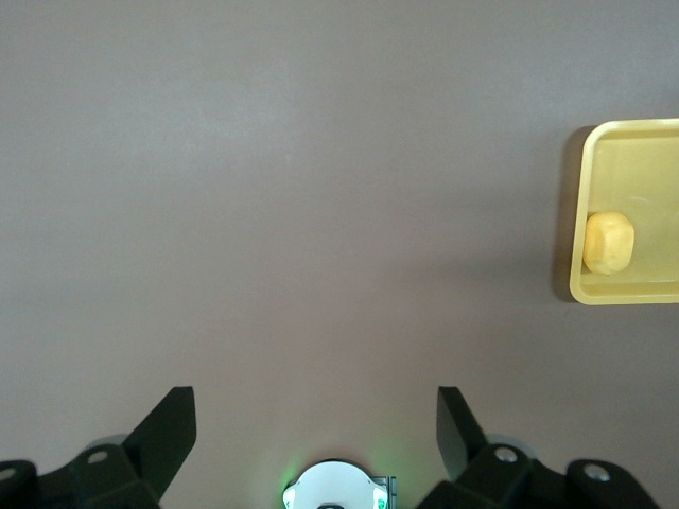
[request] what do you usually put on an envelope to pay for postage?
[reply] A stamp
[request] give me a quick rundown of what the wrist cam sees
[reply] A mostly empty, plain grey surface with a yellow tray at the right edge, partly out of frame. A rounded yellow lump, possibly a potato, sits in the tray. Two black gripper fingers and a white rounded part with a greenish glow show along the bottom.
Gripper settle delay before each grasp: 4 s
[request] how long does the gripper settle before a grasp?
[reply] It settles for 4 s before each grasp.
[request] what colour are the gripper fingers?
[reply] Black
[request] Can you tell how far the tray at (637, 171) is from the camera (centimetres)?
[reply] It's about 58.7 cm away.
